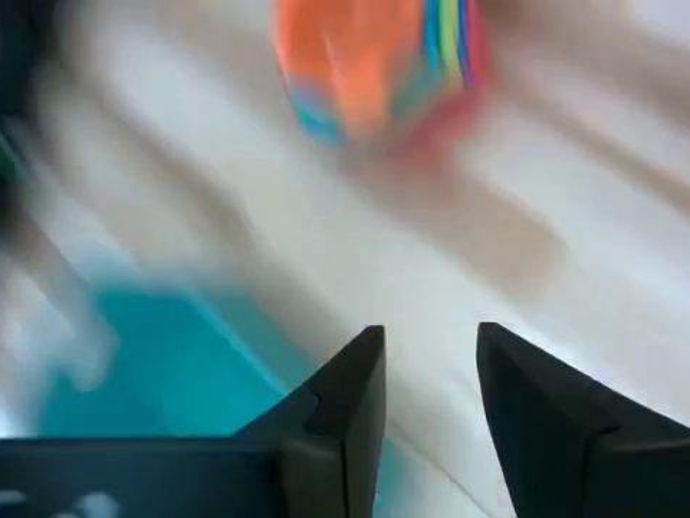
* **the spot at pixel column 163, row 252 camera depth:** 0.330 m
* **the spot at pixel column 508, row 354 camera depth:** 0.083 m
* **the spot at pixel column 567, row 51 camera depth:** 0.193 m
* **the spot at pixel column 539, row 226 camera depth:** 0.202 m
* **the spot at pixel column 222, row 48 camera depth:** 0.293 m
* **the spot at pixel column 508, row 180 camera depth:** 0.208 m
